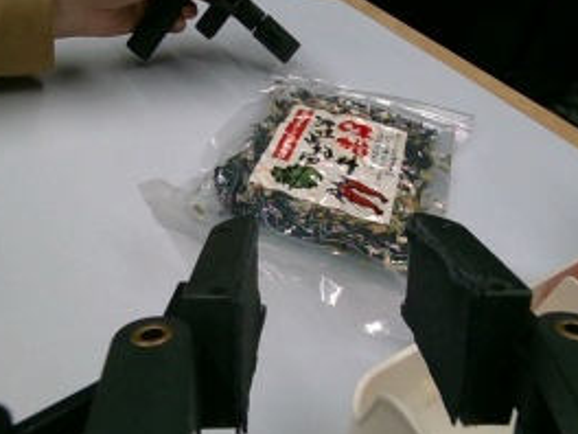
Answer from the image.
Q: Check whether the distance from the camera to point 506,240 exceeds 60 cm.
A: no
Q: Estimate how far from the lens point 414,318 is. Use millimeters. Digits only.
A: 101
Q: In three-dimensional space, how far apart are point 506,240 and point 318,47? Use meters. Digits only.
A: 0.309
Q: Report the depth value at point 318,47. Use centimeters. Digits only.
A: 53.3
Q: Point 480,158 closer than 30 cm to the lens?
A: no
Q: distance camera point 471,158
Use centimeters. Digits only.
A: 40.8
